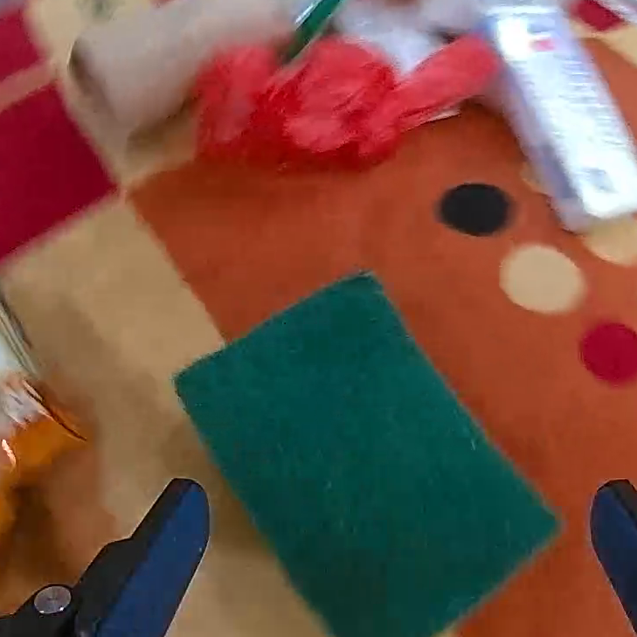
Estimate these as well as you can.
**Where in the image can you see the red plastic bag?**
(325, 107)

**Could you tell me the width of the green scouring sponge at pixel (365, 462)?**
6.2cm.

